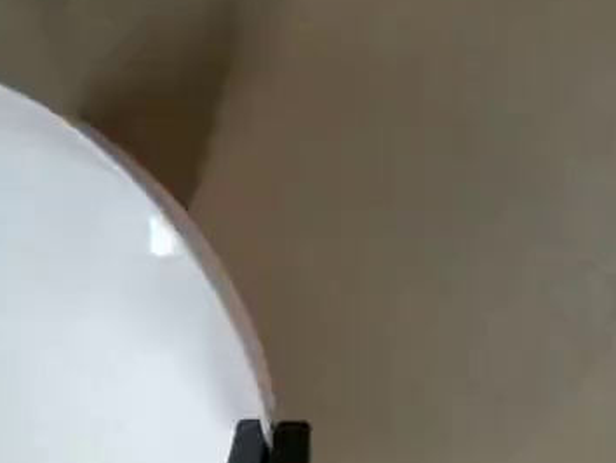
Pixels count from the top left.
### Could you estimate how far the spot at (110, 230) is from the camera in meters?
0.164 m

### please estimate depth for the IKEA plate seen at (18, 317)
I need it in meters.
0.183 m

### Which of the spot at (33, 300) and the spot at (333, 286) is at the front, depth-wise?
The spot at (33, 300)

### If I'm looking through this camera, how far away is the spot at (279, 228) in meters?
0.258 m

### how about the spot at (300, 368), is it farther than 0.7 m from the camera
No

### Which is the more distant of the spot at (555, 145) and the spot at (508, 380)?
The spot at (508, 380)

